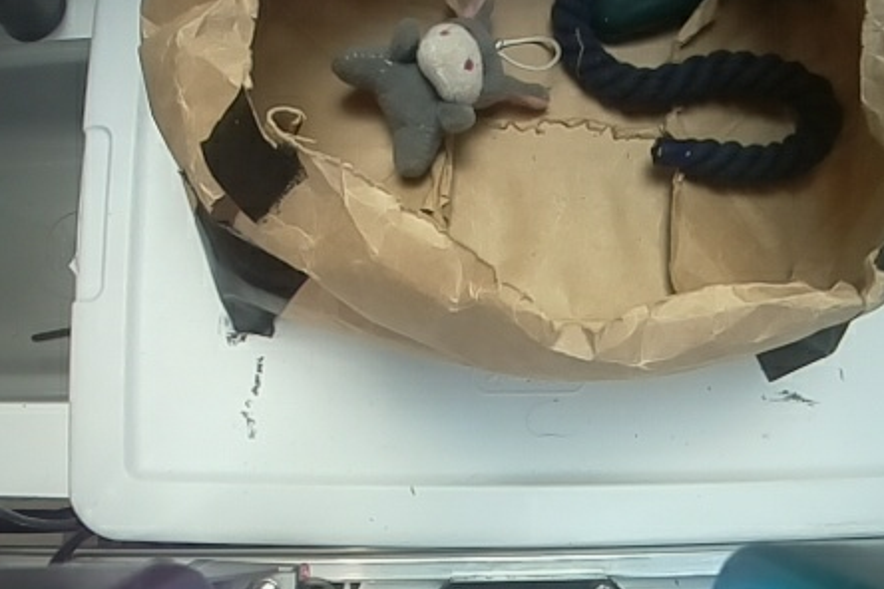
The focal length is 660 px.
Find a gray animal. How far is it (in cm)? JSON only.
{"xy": [437, 76], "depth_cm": 25.9}
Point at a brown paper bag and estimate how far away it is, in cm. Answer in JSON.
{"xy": [546, 255], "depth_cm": 29.5}
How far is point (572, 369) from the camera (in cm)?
17.0
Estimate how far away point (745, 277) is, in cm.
28.6
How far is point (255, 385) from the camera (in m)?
0.291
